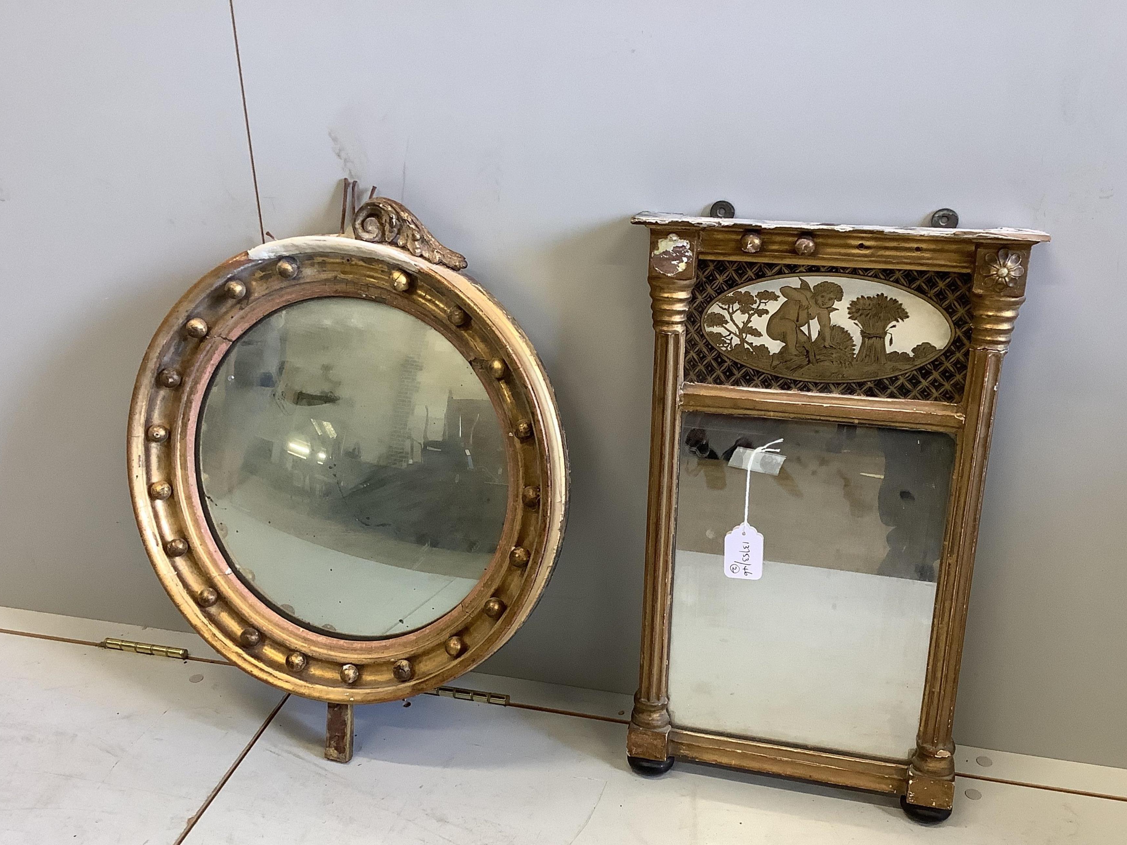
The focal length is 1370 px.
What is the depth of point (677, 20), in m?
1.172
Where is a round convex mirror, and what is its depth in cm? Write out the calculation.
Location: (349, 463)
Endpoints: (297, 239), (397, 696)
Size in the image = √((397 − 297)² + (696 − 239)²) = 468 px
Actual size ≈ 44.4 cm
Distance from the camera = focal length × actual size / size in the image = 1370 × 44.4 / 468 = 130.0 cm
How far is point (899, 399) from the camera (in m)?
1.172
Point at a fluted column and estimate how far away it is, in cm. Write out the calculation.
Location: (966, 517)
Endpoints: (926, 805), (998, 244)
Size in the image = √((998 − 926)² + (805 − 244)²) = 566 px
Actual size ≈ 48.8 cm
Distance from the camera = focal length × actual size / size in the image = 1370 × 48.8 / 566 = 118.1 cm
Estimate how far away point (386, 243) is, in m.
1.243
